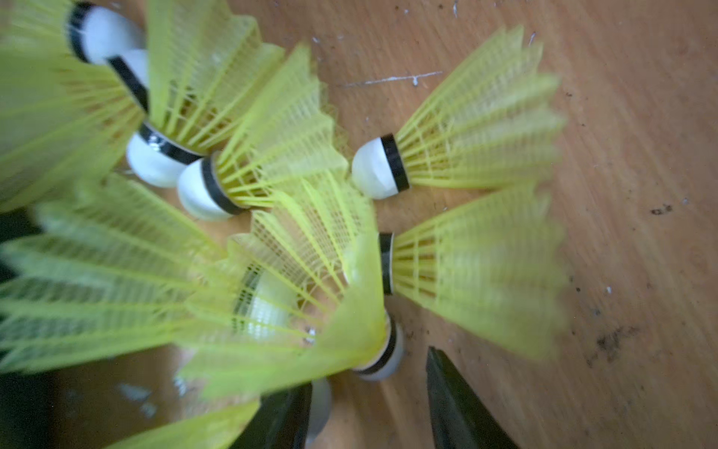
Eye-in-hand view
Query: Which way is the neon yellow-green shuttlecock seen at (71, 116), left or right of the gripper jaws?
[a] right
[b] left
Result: [b]
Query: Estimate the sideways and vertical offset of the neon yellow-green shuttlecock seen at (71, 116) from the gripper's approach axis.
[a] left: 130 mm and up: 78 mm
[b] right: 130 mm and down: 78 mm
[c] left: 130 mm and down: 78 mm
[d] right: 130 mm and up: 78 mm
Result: [a]
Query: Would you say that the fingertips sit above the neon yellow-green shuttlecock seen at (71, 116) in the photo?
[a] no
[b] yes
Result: [a]
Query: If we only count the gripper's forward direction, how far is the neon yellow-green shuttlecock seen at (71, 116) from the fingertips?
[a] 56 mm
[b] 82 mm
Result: [a]
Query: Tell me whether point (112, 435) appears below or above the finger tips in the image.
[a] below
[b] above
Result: [a]
